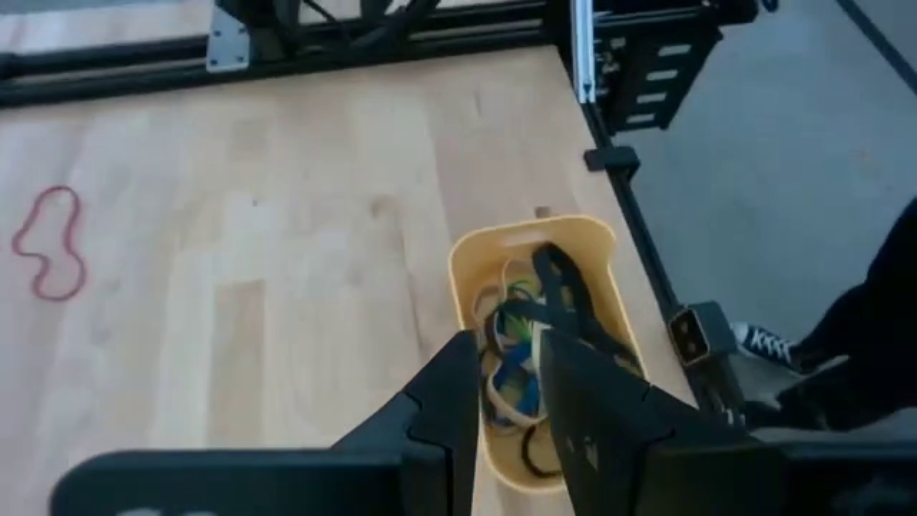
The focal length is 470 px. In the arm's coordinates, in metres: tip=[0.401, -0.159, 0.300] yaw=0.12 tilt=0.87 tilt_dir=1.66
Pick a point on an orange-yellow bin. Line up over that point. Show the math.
Orange-yellow bin: at (581, 234)
Where the gripper would land: (461, 473)
Gap right in the picture: about 0.099 m
Gap up in the picture: about 0.181 m
Picture right, in the arm's axes = (cos(yaw), sin(yaw)) = (cos(0.12), sin(0.12)) = (0.993, 0.120)
Picture up, in the arm's axes = (-sin(yaw), cos(yaw)) = (-0.120, 0.993)
Move = gap right * picture right + gap up * picture up = 0.099 * (0.993, 0.120) + 0.181 * (-0.120, 0.993) = (0.077, 0.192) m
Target = tip + move = (0.401, -0.159) + (0.077, 0.192) = (0.478, 0.033) m
Distance to move = sqrt(0.077^2 + 0.192^2) = 0.207 m
Lined up before moving (within 0.02 m)? 0.207 >= 0.02, so no
